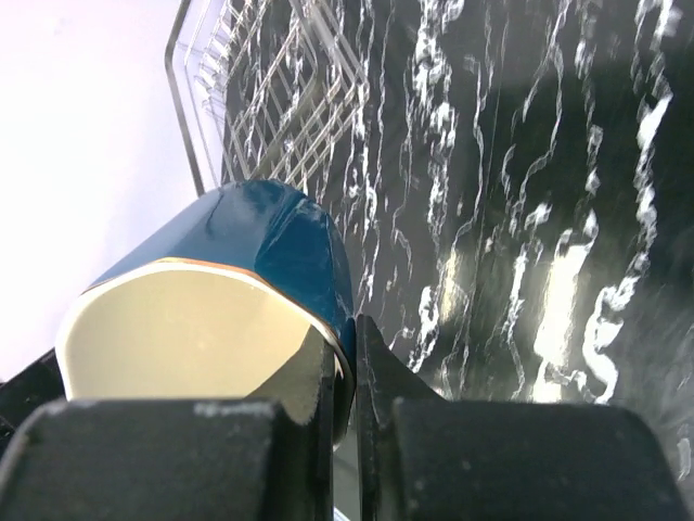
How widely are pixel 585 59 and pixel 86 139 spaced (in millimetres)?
762

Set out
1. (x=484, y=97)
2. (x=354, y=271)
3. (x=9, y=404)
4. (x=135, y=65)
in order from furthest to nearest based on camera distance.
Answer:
(x=135, y=65) > (x=354, y=271) > (x=484, y=97) > (x=9, y=404)

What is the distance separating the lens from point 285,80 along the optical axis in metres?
0.656

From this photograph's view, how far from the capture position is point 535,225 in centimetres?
36.5

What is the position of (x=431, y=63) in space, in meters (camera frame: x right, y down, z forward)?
(0.084, -0.213, 0.447)

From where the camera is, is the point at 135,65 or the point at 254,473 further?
the point at 135,65

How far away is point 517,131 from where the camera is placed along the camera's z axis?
37.6 centimetres

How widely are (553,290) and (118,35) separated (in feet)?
2.672

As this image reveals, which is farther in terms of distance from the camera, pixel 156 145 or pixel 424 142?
pixel 156 145

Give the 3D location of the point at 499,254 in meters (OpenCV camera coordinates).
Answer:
(0.136, -0.010, 0.391)

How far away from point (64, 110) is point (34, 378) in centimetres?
59.6

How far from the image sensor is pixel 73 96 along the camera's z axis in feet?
2.332

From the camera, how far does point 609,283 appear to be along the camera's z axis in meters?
0.322

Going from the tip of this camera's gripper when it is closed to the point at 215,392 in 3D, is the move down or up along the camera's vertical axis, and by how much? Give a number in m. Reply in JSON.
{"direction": "down", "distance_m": 0.029}

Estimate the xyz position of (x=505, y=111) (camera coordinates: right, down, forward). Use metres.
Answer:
(0.141, -0.140, 0.384)

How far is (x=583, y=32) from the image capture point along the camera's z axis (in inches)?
13.14

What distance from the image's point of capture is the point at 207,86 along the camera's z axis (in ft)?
2.753

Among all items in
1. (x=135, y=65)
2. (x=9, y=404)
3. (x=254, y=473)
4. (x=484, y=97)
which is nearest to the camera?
(x=254, y=473)

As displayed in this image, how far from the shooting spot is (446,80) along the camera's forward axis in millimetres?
433

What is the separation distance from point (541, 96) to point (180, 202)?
0.708m

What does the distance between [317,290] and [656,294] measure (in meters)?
0.289

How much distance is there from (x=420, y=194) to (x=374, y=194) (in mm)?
71

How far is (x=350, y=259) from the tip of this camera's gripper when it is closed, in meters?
0.399

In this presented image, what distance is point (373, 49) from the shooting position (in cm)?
51.3

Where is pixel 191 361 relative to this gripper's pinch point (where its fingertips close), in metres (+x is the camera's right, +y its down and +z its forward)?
(-0.058, 0.017, 0.010)

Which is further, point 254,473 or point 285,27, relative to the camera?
point 285,27

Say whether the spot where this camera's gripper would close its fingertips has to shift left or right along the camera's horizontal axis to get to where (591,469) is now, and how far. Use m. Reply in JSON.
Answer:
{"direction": "right", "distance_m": 0.019}
